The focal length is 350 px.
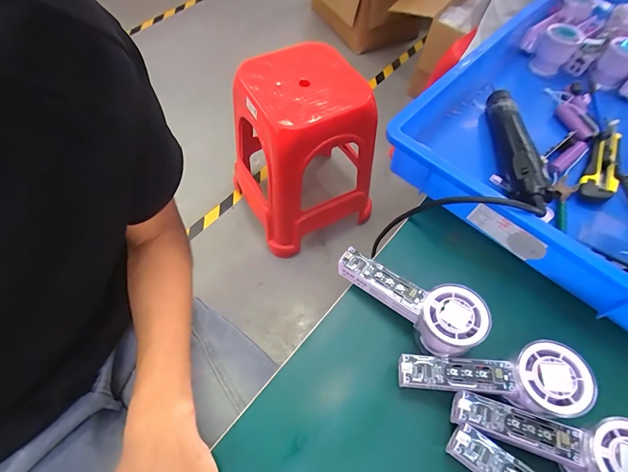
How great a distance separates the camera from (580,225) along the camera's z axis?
41.3 cm

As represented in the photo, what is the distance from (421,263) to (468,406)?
0.191 m

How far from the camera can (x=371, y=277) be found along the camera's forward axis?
0.349 meters

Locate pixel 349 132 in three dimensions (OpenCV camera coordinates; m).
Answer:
(0.100, -0.289, 0.968)

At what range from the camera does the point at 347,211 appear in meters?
1.238

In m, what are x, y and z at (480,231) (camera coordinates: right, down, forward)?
(0.198, -0.005, 0.411)

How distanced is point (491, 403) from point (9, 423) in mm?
463

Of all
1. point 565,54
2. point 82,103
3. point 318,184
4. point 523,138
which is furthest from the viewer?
point 318,184

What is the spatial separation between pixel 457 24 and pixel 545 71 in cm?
128.2

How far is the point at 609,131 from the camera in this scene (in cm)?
48.5

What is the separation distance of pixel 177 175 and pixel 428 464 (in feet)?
1.306

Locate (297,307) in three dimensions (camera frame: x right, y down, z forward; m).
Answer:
(-0.054, 0.238, 1.158)

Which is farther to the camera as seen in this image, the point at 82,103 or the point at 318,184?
the point at 318,184

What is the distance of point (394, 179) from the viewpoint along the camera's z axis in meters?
1.268

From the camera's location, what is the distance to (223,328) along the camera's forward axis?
0.484 m

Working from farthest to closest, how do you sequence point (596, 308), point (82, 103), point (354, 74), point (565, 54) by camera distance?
1. point (354, 74)
2. point (565, 54)
3. point (596, 308)
4. point (82, 103)

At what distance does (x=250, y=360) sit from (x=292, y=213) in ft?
2.232

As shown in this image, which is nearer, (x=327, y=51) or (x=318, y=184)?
(x=327, y=51)

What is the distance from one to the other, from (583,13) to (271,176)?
0.741 m

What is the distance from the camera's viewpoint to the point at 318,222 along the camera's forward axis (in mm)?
1200

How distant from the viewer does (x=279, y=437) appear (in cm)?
37.3

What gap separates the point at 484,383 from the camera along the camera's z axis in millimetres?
293

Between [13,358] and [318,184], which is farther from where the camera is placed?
[318,184]
